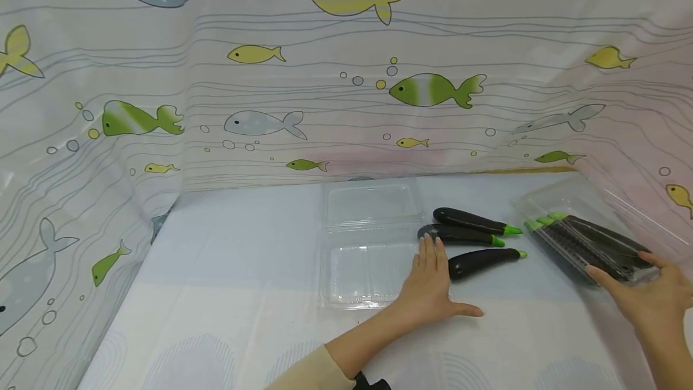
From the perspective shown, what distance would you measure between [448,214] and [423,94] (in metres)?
0.270

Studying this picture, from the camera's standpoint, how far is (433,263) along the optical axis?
447 millimetres

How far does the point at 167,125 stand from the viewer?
0.487m

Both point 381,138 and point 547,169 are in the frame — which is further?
point 547,169

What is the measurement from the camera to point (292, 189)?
0.682 m

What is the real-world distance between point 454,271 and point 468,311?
3.64 inches

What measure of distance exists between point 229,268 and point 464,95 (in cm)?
59.3

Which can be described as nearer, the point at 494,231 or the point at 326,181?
the point at 494,231

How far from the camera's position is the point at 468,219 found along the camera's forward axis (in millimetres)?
557

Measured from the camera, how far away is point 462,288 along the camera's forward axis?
0.475 metres

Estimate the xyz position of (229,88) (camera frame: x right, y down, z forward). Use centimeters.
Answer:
(-21.1, -21.5, 49.5)

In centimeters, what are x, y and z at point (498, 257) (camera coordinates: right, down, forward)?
(28.2, 13.0, 50.4)

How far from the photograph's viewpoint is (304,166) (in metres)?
0.658

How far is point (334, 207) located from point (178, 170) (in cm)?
34.5

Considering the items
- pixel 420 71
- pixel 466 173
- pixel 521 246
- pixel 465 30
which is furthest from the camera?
pixel 466 173

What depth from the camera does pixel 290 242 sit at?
1.877 ft

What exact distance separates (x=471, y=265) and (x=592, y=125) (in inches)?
16.38

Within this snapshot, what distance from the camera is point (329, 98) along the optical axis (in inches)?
20.47

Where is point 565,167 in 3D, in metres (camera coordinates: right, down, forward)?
(0.537, -0.075, 0.671)

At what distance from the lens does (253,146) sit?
60.6cm

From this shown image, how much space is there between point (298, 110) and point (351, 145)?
14.1 cm

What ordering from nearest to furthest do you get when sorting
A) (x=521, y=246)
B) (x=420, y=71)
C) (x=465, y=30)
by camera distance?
(x=465, y=30) → (x=420, y=71) → (x=521, y=246)

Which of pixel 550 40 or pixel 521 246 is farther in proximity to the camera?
pixel 521 246
